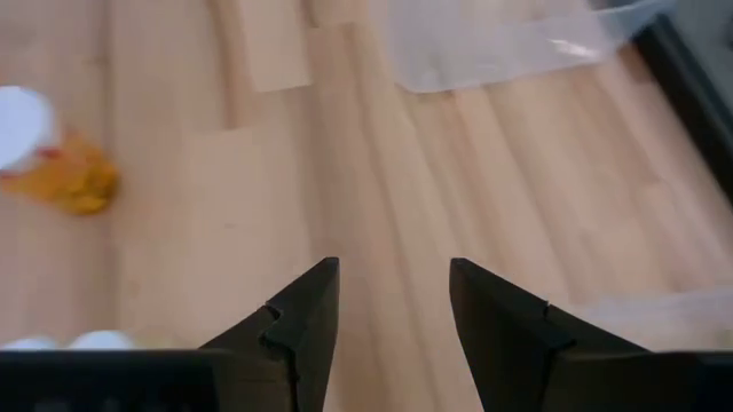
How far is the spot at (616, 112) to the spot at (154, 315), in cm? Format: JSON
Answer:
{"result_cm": 33.0}
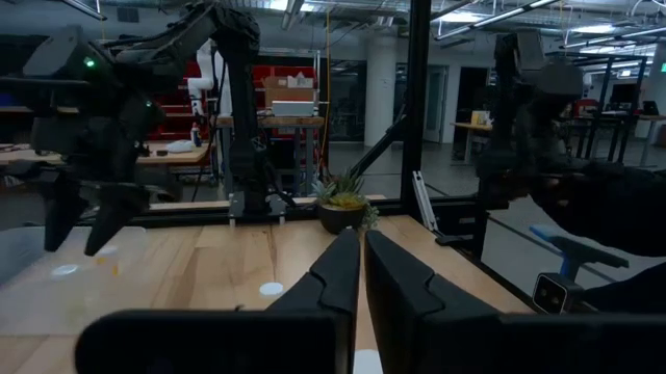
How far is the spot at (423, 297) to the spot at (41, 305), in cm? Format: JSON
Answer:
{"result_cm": 55.4}
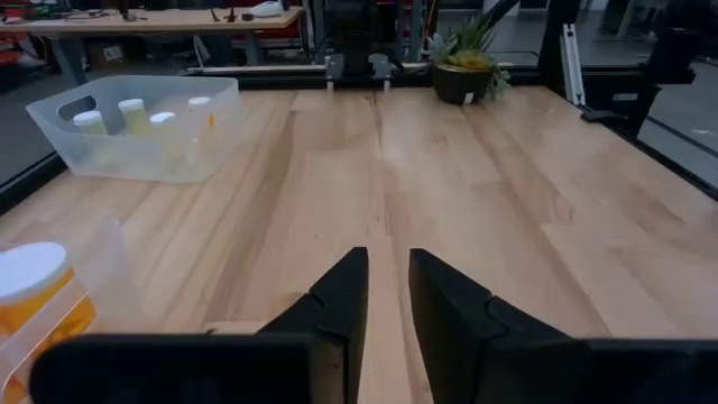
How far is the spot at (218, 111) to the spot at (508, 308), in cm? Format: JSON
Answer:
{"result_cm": 42.4}
